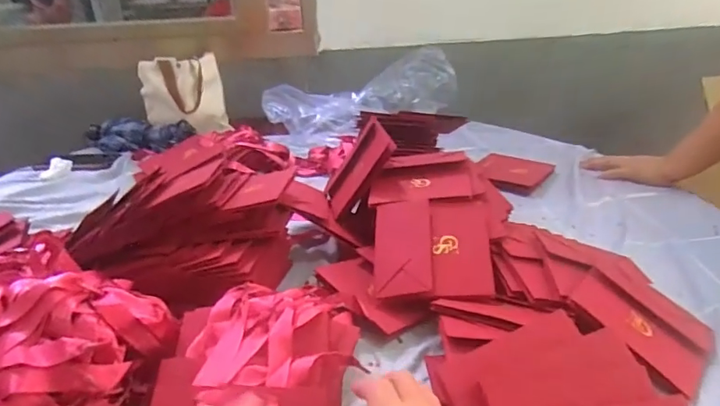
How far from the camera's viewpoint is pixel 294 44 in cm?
142.2

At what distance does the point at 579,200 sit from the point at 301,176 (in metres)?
0.538

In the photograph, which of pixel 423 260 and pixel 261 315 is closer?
pixel 261 315

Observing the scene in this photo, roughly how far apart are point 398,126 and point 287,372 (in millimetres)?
544

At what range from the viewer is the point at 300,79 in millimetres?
1449

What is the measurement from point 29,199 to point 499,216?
86.3 cm

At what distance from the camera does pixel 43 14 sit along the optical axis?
2128 mm

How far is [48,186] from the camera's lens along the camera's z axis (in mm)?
993

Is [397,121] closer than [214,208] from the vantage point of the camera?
No

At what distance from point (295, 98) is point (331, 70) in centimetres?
24.3

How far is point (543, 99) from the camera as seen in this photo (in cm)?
176.9

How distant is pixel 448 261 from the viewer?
598mm

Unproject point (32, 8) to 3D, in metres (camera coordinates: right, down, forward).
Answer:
(-1.377, -0.815, 2.065)

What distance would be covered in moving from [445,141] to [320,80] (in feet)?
1.423

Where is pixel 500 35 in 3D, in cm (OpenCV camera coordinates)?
(46.6, -55.5, 161.9)

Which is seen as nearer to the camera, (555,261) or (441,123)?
(555,261)

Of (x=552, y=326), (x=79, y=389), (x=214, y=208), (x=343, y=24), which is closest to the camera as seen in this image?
(x=79, y=389)

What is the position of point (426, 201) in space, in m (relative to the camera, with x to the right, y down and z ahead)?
(0.088, -0.003, 0.645)

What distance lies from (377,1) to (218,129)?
631 mm

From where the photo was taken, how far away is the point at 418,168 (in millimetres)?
734

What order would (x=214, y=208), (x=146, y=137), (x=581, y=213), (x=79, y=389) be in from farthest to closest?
(x=146, y=137) → (x=581, y=213) → (x=214, y=208) → (x=79, y=389)

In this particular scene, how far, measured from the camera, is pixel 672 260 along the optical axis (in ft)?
2.260

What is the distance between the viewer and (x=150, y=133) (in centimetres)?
116.0
